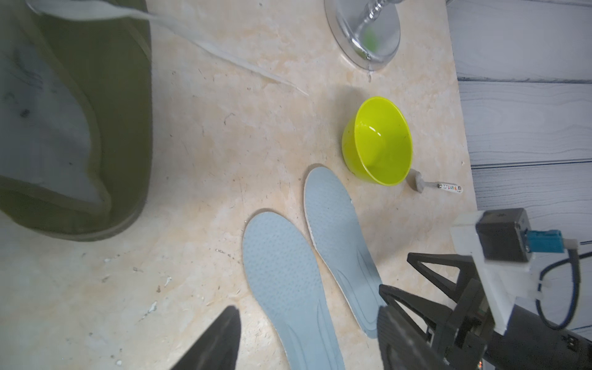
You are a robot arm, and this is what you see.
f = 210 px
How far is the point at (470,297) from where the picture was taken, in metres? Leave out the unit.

0.189

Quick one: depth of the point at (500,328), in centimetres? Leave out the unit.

16.5

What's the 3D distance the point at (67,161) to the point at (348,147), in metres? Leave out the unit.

0.248

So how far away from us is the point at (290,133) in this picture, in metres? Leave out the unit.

0.264

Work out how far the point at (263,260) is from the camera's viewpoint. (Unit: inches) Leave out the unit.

9.0

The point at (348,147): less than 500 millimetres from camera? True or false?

true

